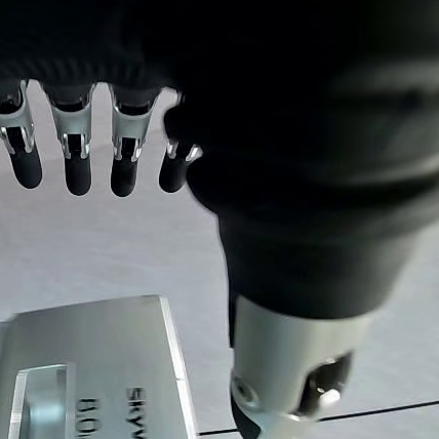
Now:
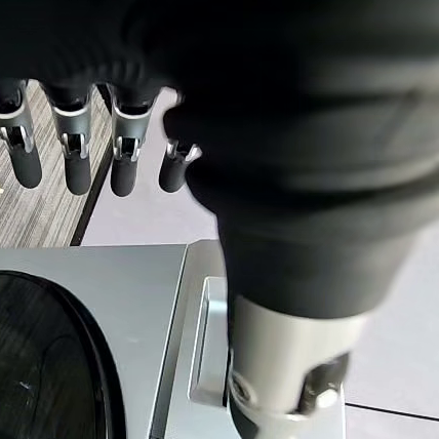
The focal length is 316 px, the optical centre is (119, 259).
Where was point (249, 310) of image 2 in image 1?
on the gripper
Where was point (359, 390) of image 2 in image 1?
hidden
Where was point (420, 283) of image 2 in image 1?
hidden
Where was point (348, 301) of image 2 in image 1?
on the gripper
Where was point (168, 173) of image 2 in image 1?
on the gripper
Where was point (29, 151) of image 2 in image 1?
on the gripper
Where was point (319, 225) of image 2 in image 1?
on the gripper
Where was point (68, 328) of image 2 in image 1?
out of view
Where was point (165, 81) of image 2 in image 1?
on the gripper
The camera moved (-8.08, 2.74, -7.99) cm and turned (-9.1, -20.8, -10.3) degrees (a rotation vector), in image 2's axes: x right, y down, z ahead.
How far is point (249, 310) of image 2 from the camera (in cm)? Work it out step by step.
Same point in image 1: it moves with the camera, so can't triangulate
Estimated depth ≈ 7.5 cm
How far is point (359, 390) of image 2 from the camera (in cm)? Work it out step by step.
Same point in image 1: hidden, so can't triangulate
Estimated depth ≈ 67.2 cm
